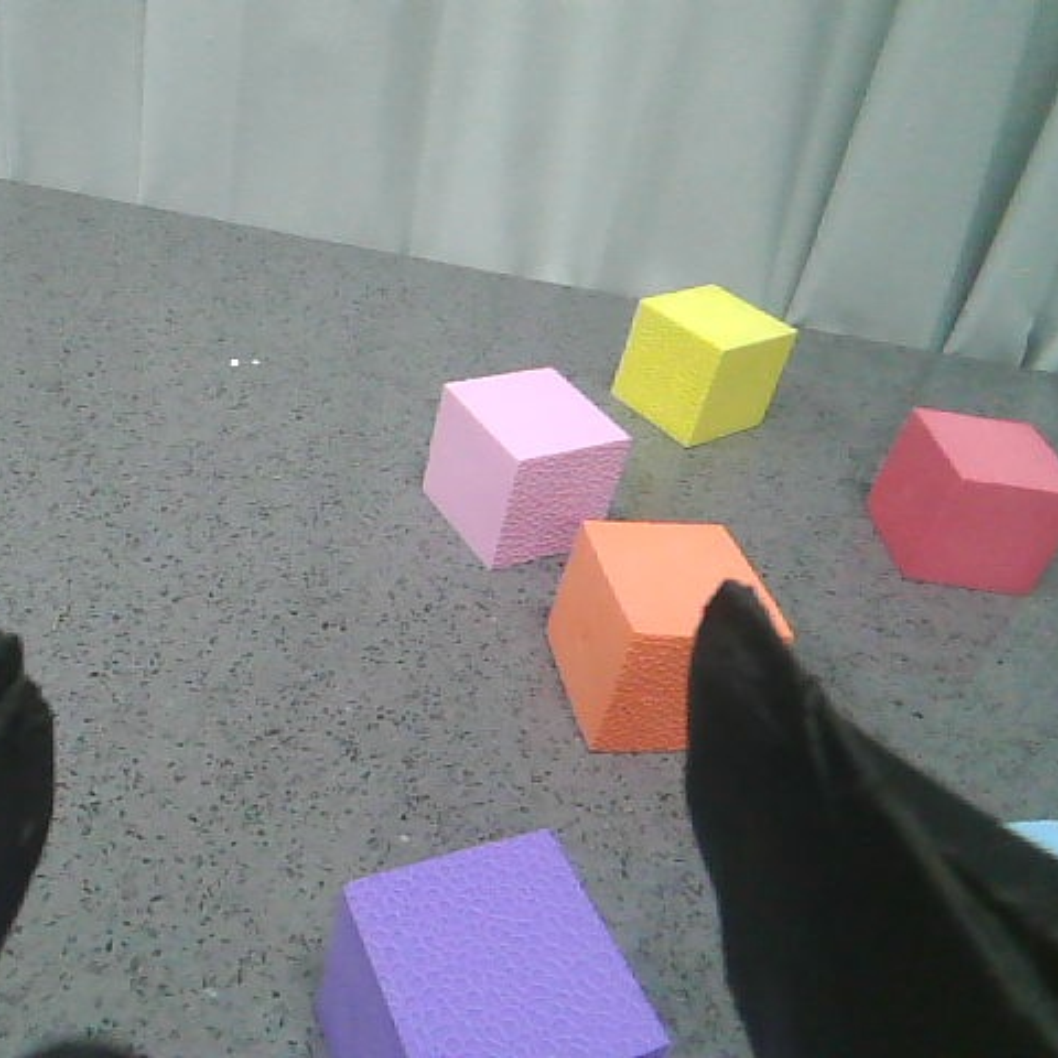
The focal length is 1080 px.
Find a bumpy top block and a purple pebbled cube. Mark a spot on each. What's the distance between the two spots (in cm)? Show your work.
Bumpy top block: at (706, 358), depth ≈ 54.7 cm
Purple pebbled cube: at (474, 953), depth ≈ 25.7 cm
Gap across the image ≈ 22.2 cm
Depth gap = 54.7 − 25.7 = 29.0 cm
Straight-line distance = √(gap across the image² + depth gap²) = √(22.2² + 29.0²) = 36.5 cm
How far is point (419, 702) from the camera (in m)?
0.397
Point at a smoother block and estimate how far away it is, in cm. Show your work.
Pixel: (638, 589)
Edges: (671, 523), (671, 750)
Size in the image = 750 − 523 = 227 px
Actual size ≈ 8.2 cm
Distance from the camera = focal length × actual size ÷ size in the image = 1080 × 8.2 ÷ 227 = 39.0 cm
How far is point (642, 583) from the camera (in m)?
0.378
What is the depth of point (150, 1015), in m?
0.291
